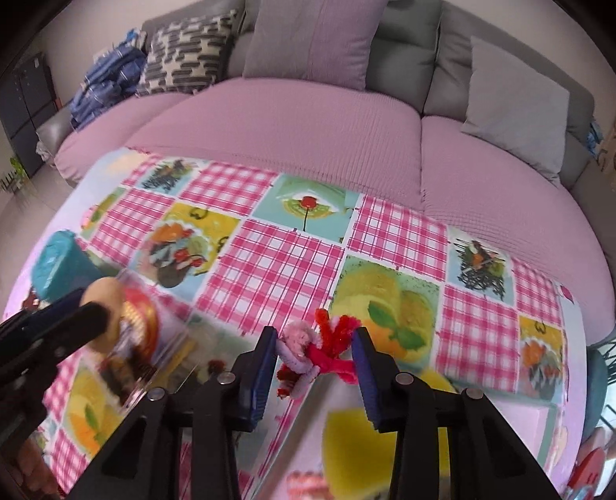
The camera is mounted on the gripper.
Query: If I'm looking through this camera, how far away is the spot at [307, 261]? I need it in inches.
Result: Roughly 10.1 in from the viewpoint.
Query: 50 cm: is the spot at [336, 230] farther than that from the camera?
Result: No
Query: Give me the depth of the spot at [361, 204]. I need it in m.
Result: Close to 0.304 m.
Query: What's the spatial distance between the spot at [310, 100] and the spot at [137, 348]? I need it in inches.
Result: ~24.0 in
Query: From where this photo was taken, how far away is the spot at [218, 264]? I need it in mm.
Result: Roughly 251 mm.
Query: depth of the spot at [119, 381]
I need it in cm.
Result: The spot at [119, 381] sits about 12.1 cm away.
